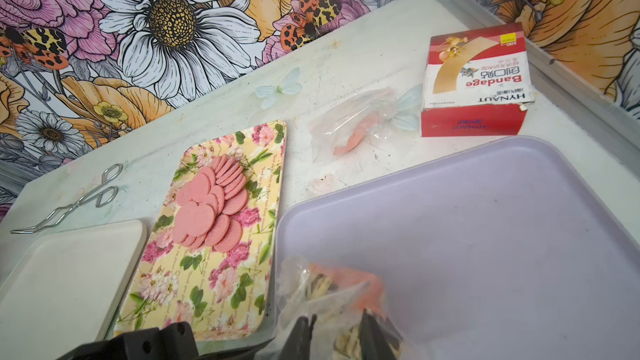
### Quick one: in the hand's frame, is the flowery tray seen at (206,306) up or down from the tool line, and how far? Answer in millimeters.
For the arm to point straight at the flowery tray seen at (206,306), its up/down shift in the end effector's frame is 152 millimeters down.

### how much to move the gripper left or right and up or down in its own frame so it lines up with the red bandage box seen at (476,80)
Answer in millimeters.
Move the gripper 161 millimeters right and 70 millimeters up.

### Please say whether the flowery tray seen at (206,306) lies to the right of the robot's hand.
nope

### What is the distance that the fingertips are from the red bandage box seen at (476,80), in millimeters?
Roughly 295 millimeters.

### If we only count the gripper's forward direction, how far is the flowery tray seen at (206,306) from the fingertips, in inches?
5.1 inches in the pointing direction.

